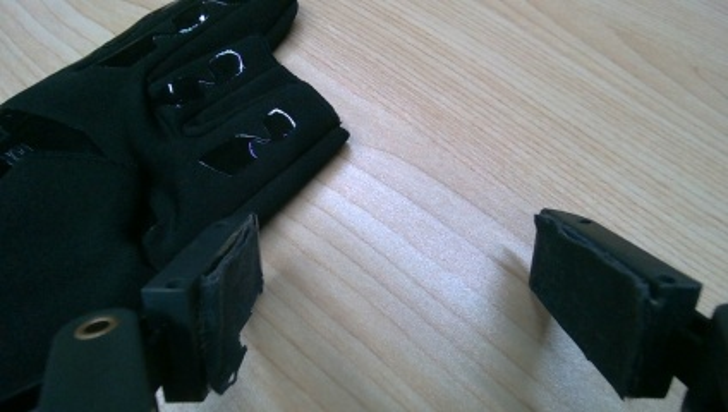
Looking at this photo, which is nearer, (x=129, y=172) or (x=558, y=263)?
(x=558, y=263)

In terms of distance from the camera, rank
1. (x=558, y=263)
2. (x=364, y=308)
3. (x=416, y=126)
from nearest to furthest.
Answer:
(x=558, y=263) → (x=364, y=308) → (x=416, y=126)

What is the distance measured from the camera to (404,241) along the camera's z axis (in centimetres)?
11.0

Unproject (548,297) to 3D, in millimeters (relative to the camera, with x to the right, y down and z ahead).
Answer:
(42, 21, 84)

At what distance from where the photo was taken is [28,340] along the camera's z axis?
0.269 feet

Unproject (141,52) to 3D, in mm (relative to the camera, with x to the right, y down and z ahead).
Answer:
(-78, -54, 130)

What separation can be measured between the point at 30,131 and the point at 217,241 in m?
0.095

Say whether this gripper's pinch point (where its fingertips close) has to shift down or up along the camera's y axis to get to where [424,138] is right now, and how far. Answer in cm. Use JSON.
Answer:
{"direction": "up", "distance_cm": 3.0}

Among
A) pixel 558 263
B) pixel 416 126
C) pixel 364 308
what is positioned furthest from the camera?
pixel 416 126

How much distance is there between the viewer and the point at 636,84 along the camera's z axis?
139 mm

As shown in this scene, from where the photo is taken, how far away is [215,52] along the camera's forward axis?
0.131m

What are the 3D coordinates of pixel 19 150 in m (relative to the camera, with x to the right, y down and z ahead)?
(-0.108, -0.017, 0.116)

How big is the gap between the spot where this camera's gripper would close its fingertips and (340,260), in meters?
0.019

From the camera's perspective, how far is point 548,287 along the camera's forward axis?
83 mm

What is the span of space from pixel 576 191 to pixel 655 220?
2.4cm

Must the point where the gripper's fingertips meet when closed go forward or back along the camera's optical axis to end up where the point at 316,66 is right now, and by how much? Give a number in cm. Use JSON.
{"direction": "forward", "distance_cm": 3.1}

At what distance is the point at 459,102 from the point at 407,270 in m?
0.067

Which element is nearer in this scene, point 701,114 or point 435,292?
point 435,292

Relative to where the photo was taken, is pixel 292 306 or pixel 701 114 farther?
pixel 701 114

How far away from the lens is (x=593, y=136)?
0.128 m

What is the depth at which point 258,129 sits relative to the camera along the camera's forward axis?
116 millimetres

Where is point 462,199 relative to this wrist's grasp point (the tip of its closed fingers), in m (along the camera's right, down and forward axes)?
(0.022, -0.008, 0.004)

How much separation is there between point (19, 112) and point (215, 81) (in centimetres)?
6.0

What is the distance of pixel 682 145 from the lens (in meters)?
0.126

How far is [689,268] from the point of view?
10.7 cm

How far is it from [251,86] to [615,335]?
120 millimetres

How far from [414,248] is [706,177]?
100 millimetres
